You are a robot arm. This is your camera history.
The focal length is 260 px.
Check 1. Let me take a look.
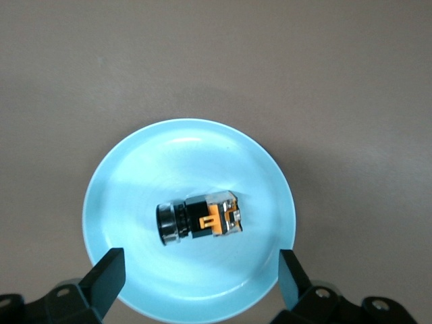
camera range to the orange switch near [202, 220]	20.4 centimeters.
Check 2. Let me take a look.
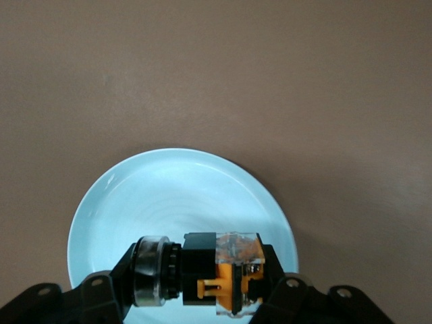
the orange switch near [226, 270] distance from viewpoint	12.2 centimeters.
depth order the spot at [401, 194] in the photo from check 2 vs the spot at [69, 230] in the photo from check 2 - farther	The spot at [69, 230] in the photo from check 2.
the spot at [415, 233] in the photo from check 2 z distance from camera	19.7 centimeters.
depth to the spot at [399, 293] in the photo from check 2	20.2 centimeters.
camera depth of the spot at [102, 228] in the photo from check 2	21.7 centimeters.
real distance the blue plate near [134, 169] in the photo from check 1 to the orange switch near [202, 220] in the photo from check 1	7.7 centimeters.
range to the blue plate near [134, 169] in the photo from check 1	22.9 centimeters.
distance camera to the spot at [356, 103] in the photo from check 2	19.5 centimeters.
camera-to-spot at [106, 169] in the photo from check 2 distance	22.0 centimeters.
